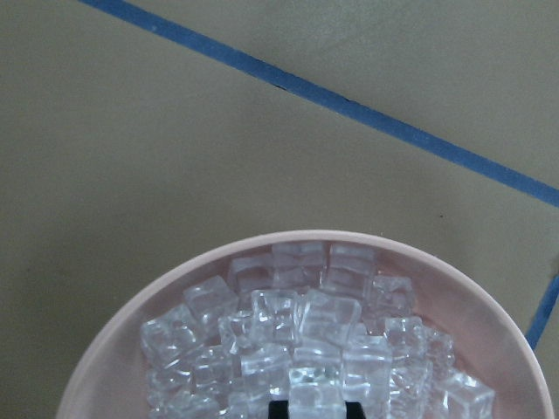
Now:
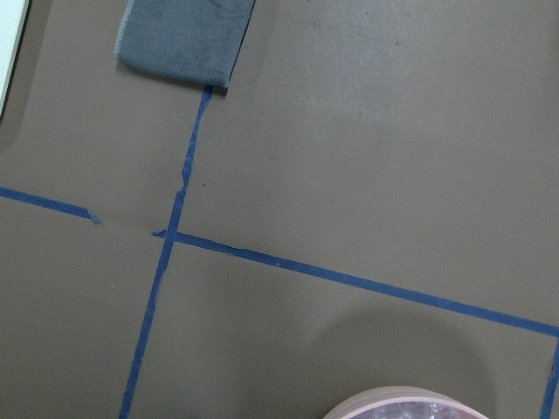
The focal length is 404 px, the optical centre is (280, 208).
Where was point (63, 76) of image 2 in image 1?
out of view
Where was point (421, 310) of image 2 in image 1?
[384, 143]
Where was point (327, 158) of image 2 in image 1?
out of view
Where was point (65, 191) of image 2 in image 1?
out of view
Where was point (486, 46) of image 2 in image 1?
out of view
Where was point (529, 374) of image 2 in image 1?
[528, 265]
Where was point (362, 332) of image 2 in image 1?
[283, 165]
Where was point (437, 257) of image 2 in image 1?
[424, 60]
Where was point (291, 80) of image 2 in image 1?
out of view
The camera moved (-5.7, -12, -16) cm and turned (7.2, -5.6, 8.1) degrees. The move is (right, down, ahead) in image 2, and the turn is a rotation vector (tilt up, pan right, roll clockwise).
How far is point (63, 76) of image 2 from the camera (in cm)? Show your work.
Same point in image 1: out of view, so can't triangulate
Estimated depth ~ 42.1 cm
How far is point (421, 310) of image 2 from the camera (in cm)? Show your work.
Same point in image 1: (384, 143)
Lens distortion: small
With the camera's turn undone = (384, 143) rotated by (-7.2, 5.6, -8.1) degrees = (418, 176)
Parallax in y = 176 - 310 = -134 px
Pixels from centre = 176 - 208 = -32 px
Depth = (focal length * move down - pixels from centre * move ahead) / parallax = (404 * (-12) - (-32) * (-16)) / (-134) = (-4848 - 512) / (-134) = -5360 / (-134) = 40.0 cm
